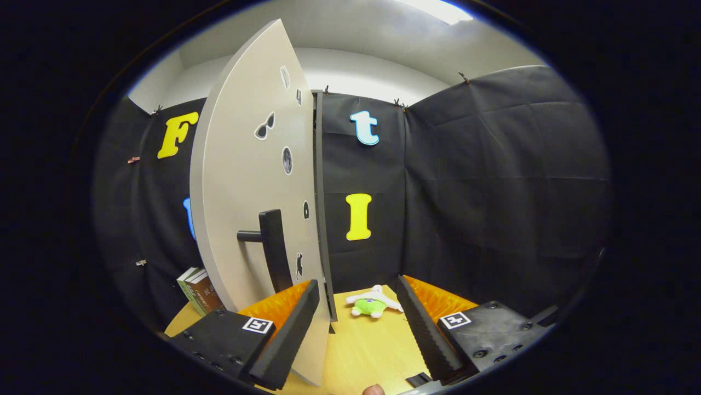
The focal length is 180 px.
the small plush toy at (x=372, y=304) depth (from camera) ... 64 centimetres.
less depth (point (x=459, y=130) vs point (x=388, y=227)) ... Point (x=459, y=130).
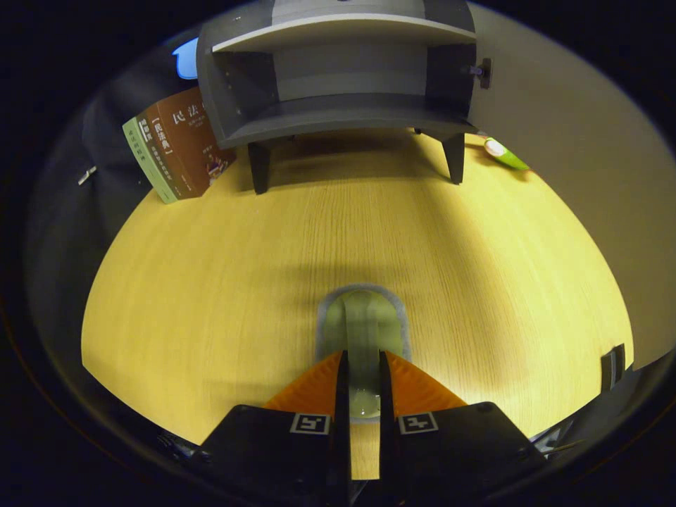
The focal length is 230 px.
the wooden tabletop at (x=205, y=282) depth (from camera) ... 27 centimetres.
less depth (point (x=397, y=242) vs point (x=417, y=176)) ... Point (x=397, y=242).
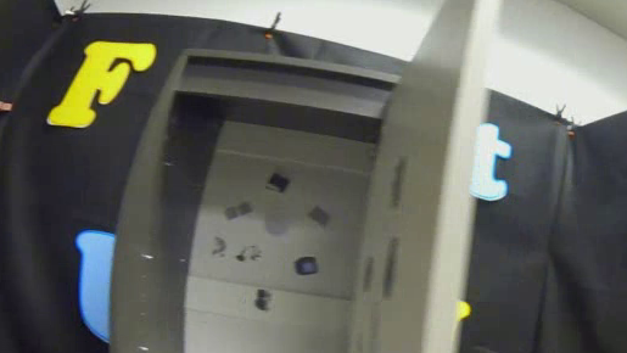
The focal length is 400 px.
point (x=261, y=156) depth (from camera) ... 86 centimetres.
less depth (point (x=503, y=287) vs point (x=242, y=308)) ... Point (x=242, y=308).
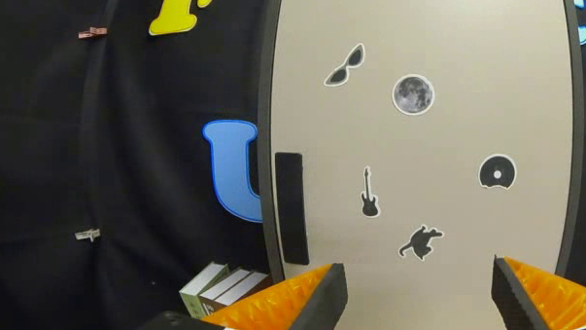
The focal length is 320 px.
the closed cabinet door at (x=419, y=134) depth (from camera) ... 31 centimetres.
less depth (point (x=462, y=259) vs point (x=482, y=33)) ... Point (x=482, y=33).
